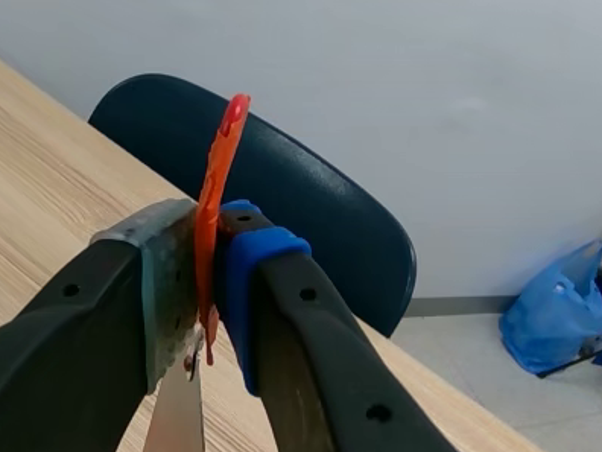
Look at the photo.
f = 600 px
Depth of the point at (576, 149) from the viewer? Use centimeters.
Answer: ~153.7 cm.
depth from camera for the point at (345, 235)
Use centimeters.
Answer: ~64.4 cm.
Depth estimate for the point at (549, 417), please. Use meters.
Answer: ~1.766 m.
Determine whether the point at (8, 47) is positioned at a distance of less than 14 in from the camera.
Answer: No.
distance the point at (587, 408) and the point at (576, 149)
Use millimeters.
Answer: ~831 mm.
